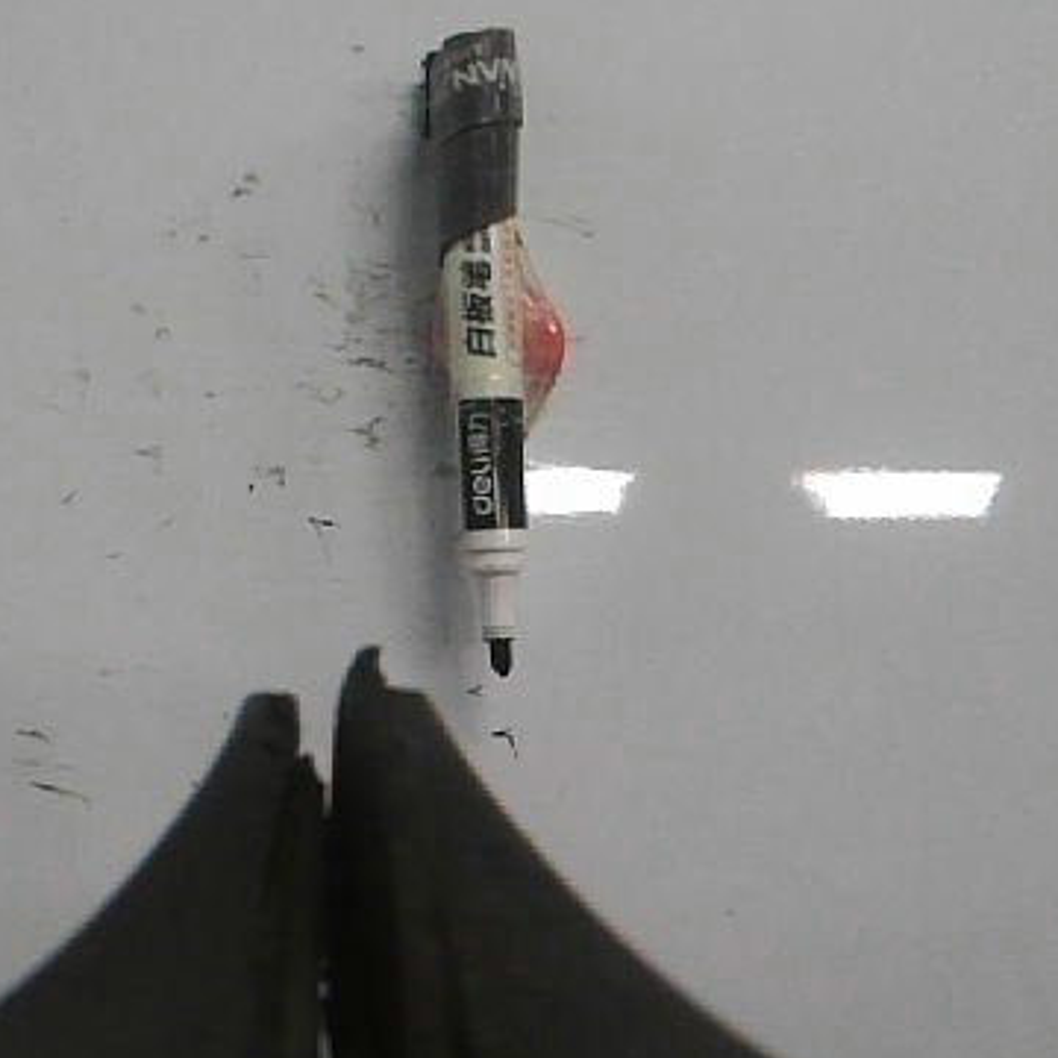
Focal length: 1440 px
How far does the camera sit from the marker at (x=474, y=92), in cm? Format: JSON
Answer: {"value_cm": 30.7}
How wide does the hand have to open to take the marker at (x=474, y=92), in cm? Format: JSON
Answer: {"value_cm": 1.6}
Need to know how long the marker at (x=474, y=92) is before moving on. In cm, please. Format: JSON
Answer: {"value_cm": 13.0}
